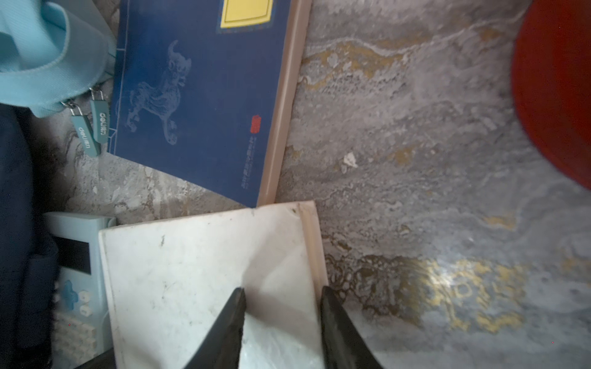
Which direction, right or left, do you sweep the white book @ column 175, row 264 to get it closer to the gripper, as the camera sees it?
right

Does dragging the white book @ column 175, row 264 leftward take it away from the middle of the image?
yes

